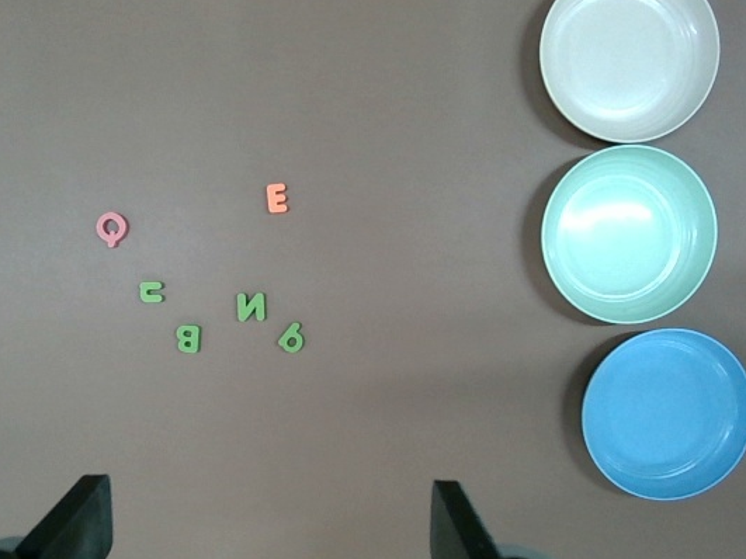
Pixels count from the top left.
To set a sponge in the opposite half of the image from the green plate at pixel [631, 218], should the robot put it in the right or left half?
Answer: left
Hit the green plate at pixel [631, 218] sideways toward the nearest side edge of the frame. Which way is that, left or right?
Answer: right
